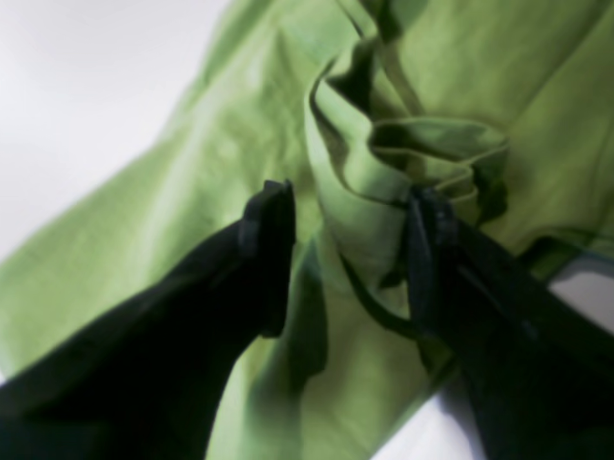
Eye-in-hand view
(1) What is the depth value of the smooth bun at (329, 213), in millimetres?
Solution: I don't see the smooth bun anywhere in the frame.
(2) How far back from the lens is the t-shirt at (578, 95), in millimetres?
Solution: around 110 millimeters
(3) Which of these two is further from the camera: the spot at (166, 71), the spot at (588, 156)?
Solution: the spot at (166, 71)
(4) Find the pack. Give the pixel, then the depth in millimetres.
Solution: I don't see any pack in this image.
